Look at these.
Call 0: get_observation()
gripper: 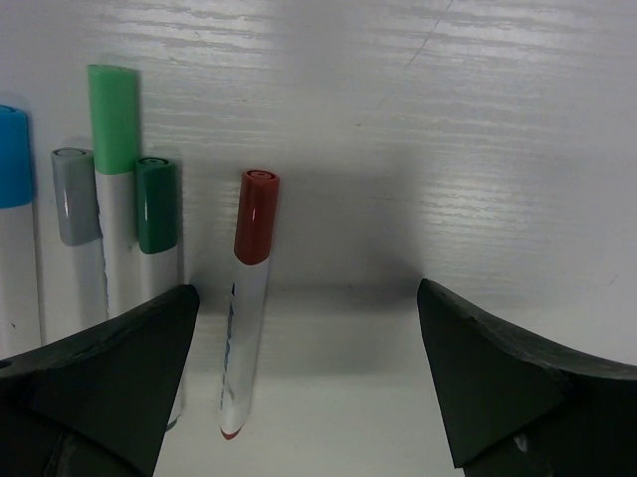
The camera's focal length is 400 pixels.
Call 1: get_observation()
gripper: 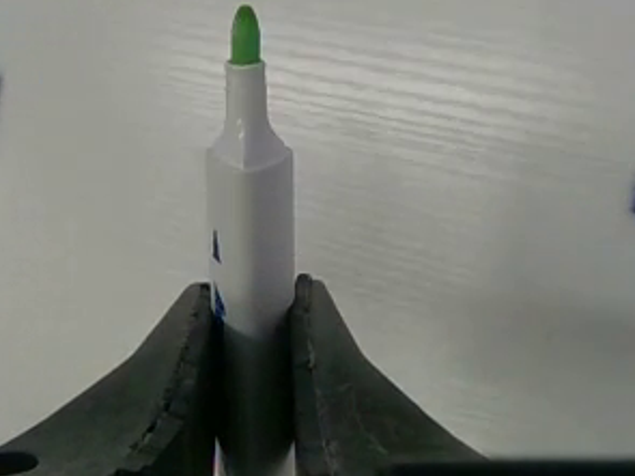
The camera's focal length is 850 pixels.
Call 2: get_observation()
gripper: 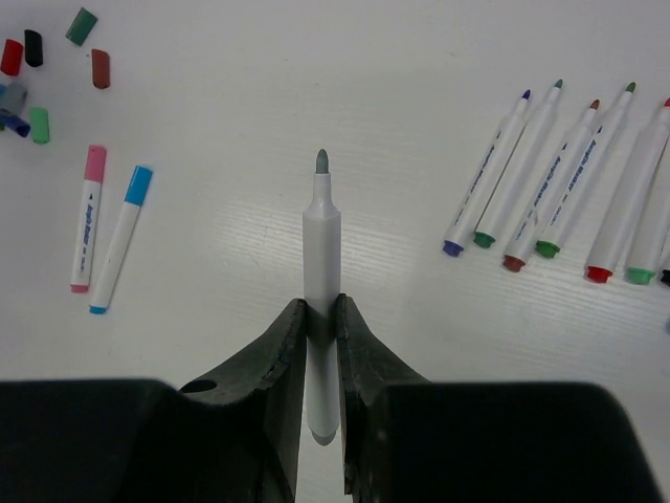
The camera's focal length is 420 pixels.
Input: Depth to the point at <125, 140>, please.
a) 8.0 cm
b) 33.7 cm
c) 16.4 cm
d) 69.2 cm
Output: b
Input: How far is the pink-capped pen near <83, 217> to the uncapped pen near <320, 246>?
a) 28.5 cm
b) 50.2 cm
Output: a
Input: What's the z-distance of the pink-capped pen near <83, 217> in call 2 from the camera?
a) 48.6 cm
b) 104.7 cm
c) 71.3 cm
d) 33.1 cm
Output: d
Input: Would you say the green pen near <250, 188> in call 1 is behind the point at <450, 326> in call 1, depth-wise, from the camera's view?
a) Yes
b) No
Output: b
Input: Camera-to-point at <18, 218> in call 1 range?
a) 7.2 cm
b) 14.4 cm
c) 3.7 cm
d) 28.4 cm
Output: d
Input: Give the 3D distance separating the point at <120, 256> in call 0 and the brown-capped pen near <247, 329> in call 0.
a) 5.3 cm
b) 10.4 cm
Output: a
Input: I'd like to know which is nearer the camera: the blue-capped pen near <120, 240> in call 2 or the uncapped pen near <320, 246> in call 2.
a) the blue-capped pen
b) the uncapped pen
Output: b
